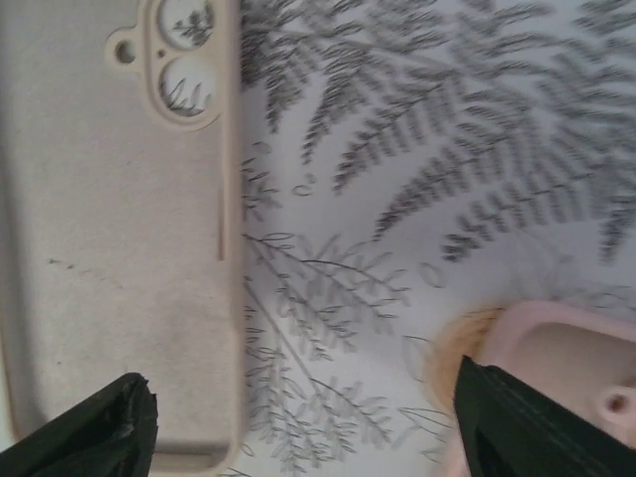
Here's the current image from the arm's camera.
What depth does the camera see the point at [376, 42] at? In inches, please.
4.6 inches
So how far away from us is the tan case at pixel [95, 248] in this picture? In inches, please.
5.1 inches
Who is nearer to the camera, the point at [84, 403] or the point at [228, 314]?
the point at [84, 403]
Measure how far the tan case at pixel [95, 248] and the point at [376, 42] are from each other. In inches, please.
4.0 inches
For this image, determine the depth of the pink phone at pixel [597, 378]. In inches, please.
5.1 inches
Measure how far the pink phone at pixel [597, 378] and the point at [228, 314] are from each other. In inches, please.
4.5 inches
